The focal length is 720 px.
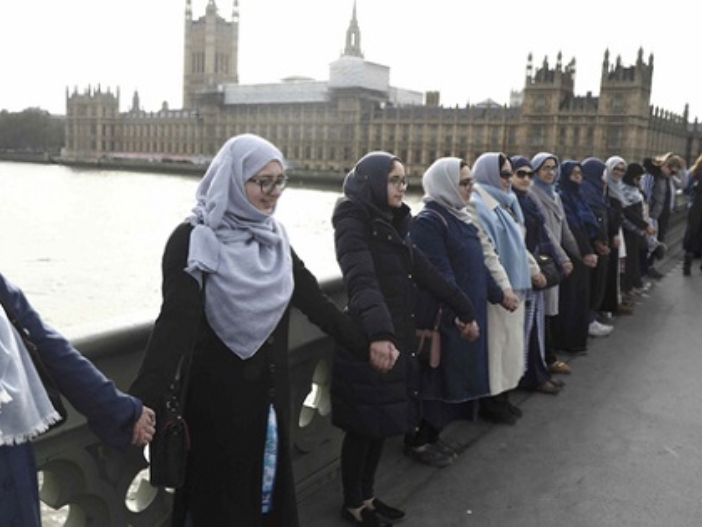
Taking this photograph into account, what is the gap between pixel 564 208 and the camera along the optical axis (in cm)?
521

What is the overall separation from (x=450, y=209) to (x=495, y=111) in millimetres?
64902

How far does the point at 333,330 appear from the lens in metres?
2.22

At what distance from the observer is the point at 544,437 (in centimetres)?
357

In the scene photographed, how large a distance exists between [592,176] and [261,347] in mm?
4275

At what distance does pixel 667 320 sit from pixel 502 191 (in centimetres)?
303

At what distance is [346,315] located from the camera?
2291 millimetres

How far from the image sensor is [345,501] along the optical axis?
8.69 feet

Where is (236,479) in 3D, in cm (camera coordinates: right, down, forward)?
(-31, 58, 192)

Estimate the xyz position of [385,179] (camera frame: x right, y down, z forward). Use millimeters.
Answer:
(119, -294, 2545)

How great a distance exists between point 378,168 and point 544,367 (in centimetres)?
225

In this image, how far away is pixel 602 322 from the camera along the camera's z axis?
600 cm

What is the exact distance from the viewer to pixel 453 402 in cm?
329

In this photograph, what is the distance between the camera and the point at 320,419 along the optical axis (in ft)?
9.82

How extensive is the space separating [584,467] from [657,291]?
4686 millimetres

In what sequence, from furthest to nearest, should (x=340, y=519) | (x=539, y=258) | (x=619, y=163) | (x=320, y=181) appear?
(x=320, y=181), (x=619, y=163), (x=539, y=258), (x=340, y=519)

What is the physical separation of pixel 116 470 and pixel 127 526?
20 cm

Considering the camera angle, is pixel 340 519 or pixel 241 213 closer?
pixel 241 213

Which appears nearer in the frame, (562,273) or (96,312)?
(562,273)

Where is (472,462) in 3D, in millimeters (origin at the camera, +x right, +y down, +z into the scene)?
(536, 884, 3243)

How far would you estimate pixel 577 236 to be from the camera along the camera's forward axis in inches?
201

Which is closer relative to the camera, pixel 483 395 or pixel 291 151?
pixel 483 395

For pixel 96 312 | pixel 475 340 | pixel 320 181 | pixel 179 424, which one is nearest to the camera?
pixel 179 424
